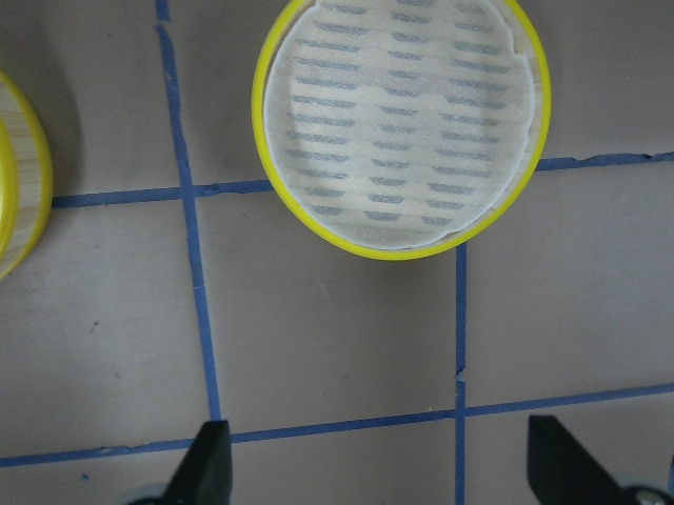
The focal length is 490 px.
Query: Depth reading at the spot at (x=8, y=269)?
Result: approx. 401 millimeters
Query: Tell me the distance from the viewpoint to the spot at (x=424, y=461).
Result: approx. 497 millimeters
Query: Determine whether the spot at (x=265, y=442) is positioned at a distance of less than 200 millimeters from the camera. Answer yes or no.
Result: no
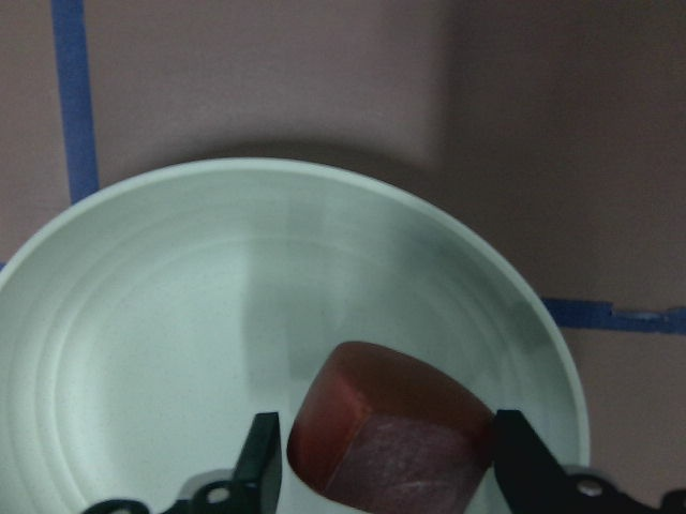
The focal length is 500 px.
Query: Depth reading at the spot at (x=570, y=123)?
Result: approx. 151 millimeters
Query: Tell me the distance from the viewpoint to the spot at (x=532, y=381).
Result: approx. 155 millimeters
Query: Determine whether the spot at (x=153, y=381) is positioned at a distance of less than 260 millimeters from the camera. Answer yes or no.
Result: yes
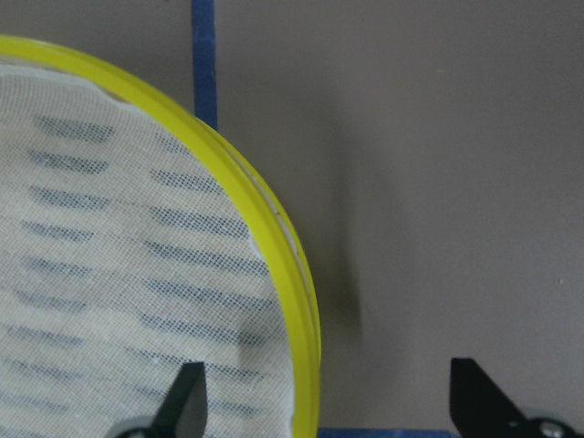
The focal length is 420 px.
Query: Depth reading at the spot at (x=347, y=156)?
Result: approx. 180 millimeters
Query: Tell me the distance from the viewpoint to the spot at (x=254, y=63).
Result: approx. 180 millimeters
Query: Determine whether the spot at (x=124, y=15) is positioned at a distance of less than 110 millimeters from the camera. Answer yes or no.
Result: no
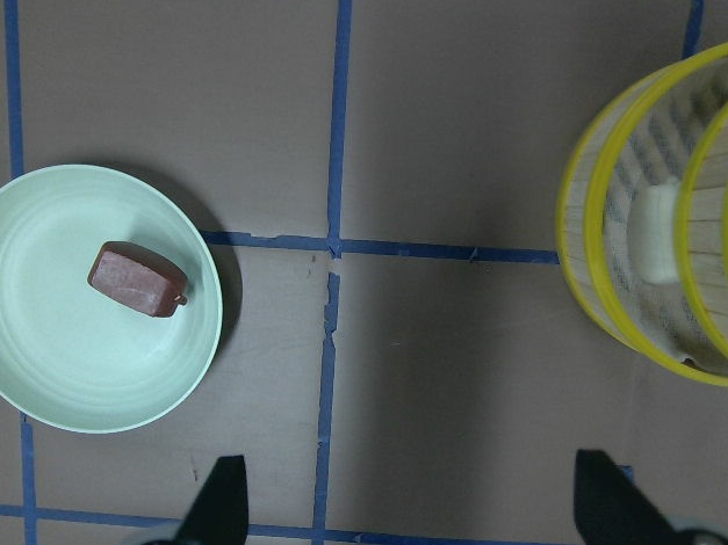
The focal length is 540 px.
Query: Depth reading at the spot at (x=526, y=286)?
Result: approx. 410 millimeters
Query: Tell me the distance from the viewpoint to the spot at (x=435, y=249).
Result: approx. 407 millimeters
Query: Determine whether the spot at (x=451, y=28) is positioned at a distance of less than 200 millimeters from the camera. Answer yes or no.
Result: no
